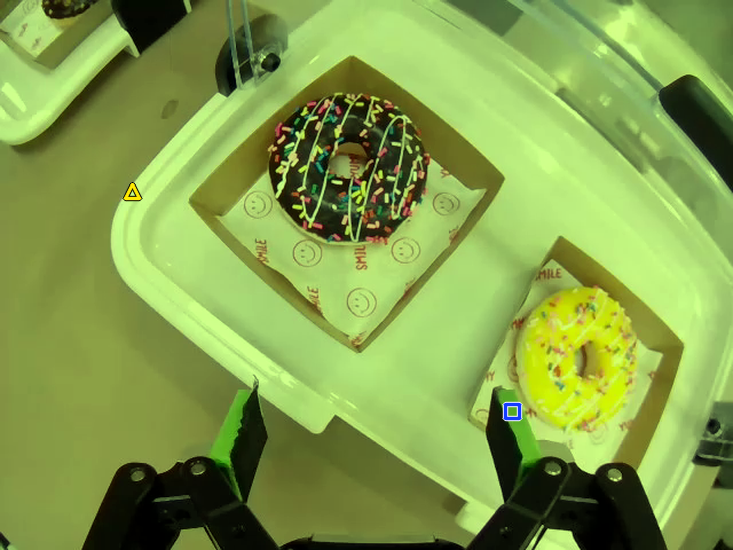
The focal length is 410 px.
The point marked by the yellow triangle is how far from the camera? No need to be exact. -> about 219mm
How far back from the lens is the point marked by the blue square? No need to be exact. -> about 117mm
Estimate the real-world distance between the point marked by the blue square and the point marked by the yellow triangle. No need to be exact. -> about 232mm
